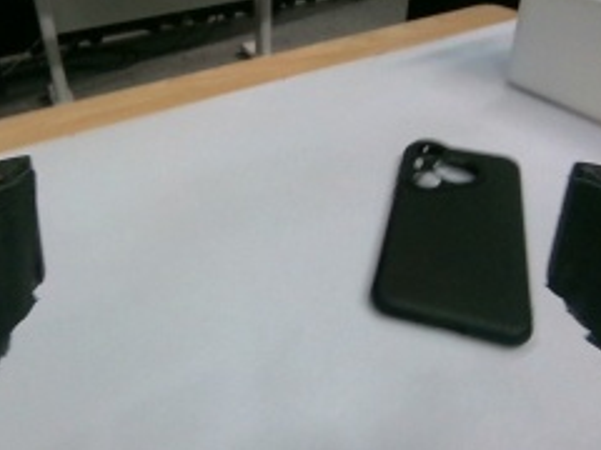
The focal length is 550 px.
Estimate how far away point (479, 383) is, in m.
0.244
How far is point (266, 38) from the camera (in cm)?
201.3
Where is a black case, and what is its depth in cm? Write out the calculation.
Position in the image: (452, 243)
Edges: (388, 224), (525, 255)
Apparent span = √((525 − 388)² + (255 − 224)²) = 140 px
Actual span ≈ 7.5 cm
Distance = focal length × actual span / apparent span = 550 × 7.5 / 140 = 29.5 cm
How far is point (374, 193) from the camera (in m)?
0.362
